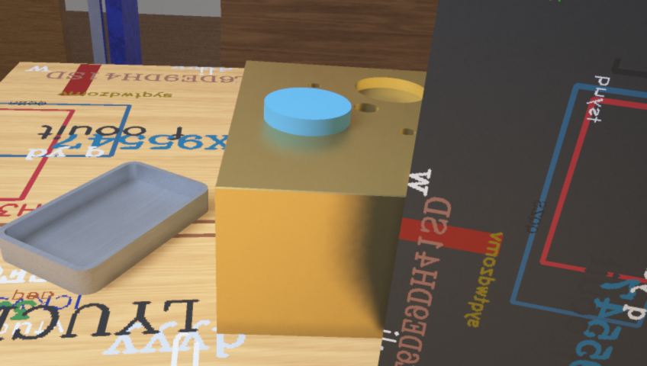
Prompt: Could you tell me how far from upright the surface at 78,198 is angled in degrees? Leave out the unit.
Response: 0

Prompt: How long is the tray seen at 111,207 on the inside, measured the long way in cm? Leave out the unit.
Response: 9.2

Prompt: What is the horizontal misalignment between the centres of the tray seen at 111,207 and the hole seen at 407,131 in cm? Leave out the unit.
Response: 15.0

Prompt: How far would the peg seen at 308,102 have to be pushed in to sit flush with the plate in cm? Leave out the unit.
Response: 0.8

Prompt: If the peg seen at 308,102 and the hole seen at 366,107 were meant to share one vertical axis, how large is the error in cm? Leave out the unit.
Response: 3.7

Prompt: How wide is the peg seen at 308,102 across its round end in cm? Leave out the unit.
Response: 4.2

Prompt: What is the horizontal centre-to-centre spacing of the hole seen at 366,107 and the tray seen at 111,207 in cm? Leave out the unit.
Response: 13.4

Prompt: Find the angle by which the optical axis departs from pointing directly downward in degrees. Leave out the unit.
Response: 61

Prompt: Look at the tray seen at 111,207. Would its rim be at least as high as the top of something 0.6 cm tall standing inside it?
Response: Yes

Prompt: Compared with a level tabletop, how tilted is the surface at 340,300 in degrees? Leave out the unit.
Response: 90

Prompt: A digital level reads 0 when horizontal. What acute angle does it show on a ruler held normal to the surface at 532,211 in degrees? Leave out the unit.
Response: 0

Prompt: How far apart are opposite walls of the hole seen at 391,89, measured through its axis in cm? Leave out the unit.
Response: 4.2

